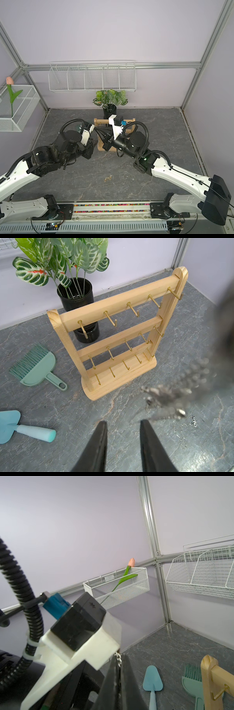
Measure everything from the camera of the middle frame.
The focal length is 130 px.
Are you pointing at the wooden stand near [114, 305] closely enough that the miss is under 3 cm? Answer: no
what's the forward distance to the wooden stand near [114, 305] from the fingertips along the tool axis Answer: 0.145 m more.
